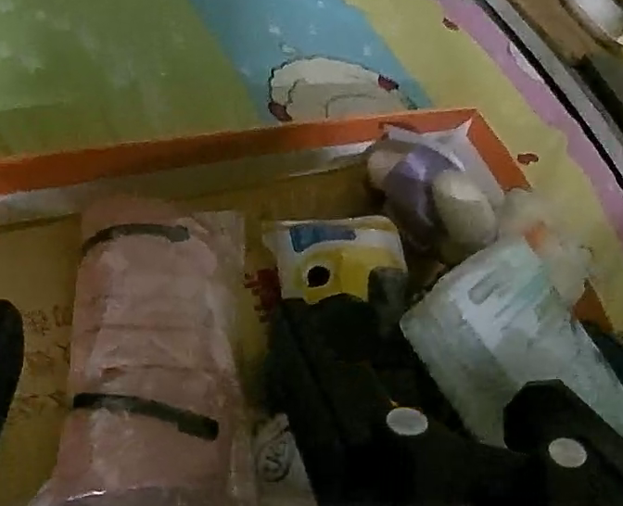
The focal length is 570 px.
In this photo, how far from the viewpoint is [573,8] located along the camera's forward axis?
97.0 cm

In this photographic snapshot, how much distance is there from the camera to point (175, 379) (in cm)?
12.2

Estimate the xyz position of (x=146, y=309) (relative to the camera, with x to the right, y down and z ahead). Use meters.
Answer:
(-0.039, 0.014, 0.135)

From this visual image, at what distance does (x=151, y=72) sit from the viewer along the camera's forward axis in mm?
226

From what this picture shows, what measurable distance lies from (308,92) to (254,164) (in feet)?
0.292

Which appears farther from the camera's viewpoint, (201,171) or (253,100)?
(253,100)

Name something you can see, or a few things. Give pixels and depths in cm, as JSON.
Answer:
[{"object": "patchwork cartoon mat", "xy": [54, 36], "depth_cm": 20.8}, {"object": "yellow-and-white pack", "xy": [327, 259], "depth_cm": 17.7}, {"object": "purple-capped plush toy", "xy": [434, 180], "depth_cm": 21.0}, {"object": "orange-rimmed cardboard box", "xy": [7, 170], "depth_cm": 13.2}, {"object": "pink wrapped roll", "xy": [151, 407], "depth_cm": 11.6}]

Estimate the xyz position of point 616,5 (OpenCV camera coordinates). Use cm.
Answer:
(63.3, -43.2, 92.7)

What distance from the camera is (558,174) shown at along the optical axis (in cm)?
37.0

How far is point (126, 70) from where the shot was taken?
0.717ft

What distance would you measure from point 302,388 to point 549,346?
8.3 cm

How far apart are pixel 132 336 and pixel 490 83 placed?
0.354m

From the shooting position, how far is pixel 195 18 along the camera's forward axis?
0.262 meters

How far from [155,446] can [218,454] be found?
1.3 cm

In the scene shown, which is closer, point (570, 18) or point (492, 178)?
point (492, 178)

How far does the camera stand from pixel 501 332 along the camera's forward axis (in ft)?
0.471

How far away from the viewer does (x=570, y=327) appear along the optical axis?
0.159m

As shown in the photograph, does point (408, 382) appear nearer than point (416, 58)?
Yes
